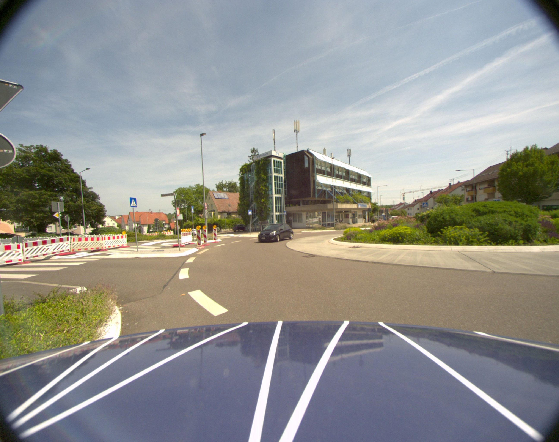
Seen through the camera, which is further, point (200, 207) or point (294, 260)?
point (200, 207)

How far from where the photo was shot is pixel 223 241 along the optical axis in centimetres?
1970

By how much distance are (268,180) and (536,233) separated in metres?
30.1

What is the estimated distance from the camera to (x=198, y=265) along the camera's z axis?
8029mm

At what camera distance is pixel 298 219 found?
3618 centimetres

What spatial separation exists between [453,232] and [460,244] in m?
0.61

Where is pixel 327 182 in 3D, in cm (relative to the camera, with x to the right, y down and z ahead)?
(847, -746, 3557)

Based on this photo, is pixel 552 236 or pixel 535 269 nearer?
pixel 535 269

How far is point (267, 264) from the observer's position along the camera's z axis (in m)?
7.79

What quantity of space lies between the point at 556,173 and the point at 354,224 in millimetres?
23354

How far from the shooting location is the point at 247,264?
7.79 meters

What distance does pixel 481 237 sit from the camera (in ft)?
25.9

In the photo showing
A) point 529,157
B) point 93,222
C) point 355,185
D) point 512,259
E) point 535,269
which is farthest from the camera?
point 355,185

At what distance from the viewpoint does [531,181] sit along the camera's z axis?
2361 centimetres

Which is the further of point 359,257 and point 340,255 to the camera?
point 340,255

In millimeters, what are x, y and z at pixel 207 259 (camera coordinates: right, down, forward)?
(-3490, 1736, 9399)

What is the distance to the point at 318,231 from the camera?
2708 cm

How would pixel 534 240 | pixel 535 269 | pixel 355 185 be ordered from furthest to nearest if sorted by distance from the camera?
1. pixel 355 185
2. pixel 534 240
3. pixel 535 269

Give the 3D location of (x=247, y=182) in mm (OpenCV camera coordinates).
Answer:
(-6439, -7826, 37746)

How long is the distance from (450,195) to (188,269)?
77357 mm

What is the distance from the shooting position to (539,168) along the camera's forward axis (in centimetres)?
2328

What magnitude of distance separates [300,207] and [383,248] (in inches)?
975

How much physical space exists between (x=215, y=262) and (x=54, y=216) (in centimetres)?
3382
